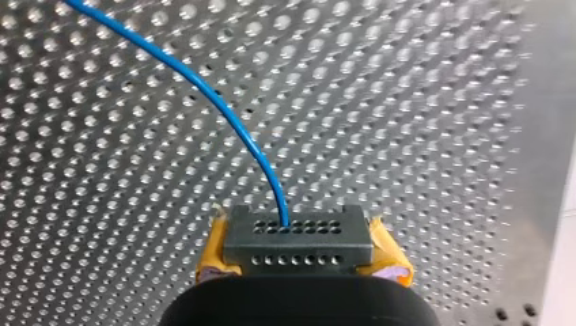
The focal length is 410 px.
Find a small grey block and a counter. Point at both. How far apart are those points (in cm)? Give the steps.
Small grey block: at (299, 238), depth ≈ 11.0 cm
Counter: at (421, 136), depth ≈ 33.0 cm
Gap across the image ≈ 11.4 cm
Depth gap = 33.0 - 11.0 = 22.0 cm
Total distance = √(gap across the image² + depth gap²) = √(11.4² + 22.0²) = 24.8 cm
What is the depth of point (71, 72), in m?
0.30
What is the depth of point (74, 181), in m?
0.35
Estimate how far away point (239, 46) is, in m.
0.29
